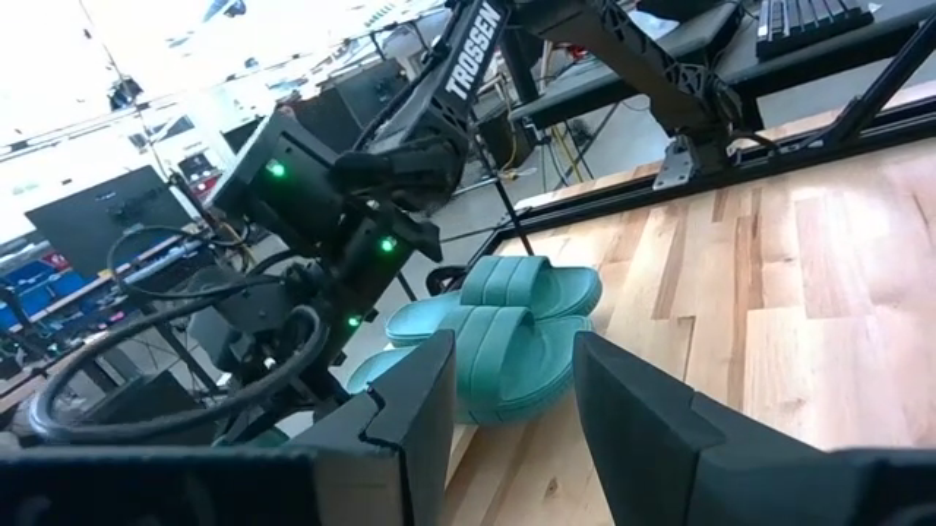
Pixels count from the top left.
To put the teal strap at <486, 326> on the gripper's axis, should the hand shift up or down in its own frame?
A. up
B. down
B

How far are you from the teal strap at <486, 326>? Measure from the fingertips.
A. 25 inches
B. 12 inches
B

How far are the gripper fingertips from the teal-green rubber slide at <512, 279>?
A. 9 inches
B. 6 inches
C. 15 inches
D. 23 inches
C

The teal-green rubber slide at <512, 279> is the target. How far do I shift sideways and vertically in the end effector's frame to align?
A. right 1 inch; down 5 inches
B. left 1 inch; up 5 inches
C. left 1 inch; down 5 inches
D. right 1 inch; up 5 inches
A

